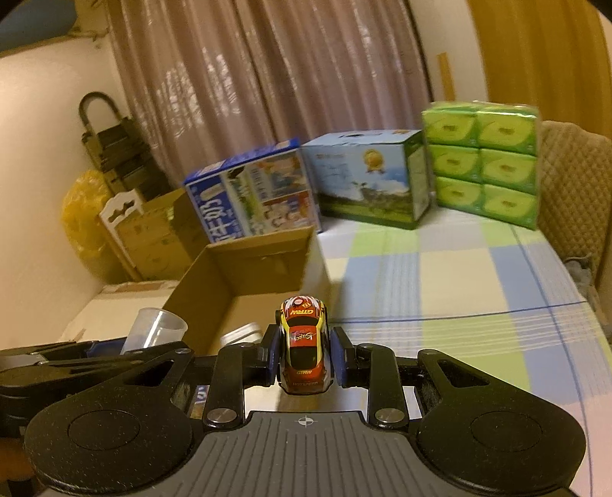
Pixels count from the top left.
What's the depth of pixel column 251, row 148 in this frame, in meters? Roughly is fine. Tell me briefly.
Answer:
1.6m, roughly.
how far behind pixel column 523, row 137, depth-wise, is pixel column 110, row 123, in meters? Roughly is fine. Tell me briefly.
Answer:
Roughly 1.1m.
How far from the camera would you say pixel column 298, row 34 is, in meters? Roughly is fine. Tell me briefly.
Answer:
I'd say 1.2m.
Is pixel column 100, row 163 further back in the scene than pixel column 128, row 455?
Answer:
Yes.
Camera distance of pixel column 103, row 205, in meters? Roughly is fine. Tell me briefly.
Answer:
I'd estimate 1.3m.
